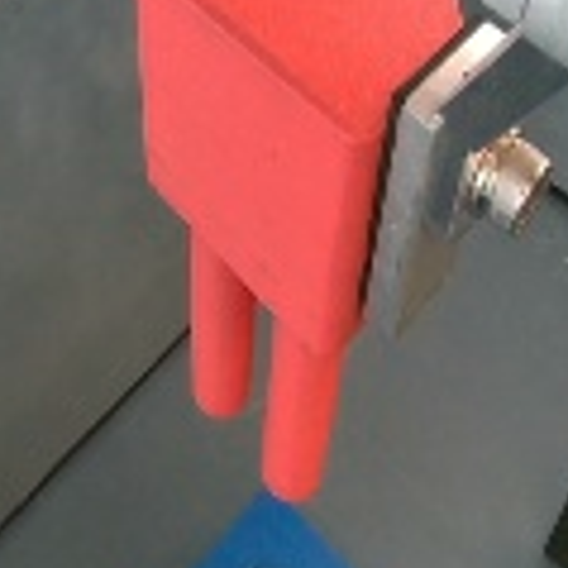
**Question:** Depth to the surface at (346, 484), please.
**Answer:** 47.6 cm.

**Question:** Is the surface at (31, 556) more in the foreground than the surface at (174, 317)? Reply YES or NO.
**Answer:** YES.

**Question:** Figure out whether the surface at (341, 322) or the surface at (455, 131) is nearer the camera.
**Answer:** The surface at (455, 131).

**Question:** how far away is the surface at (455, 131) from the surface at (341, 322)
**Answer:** 3.5 cm.

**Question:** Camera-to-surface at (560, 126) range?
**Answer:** 62.0 cm.

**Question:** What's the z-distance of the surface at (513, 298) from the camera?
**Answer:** 56.5 cm.

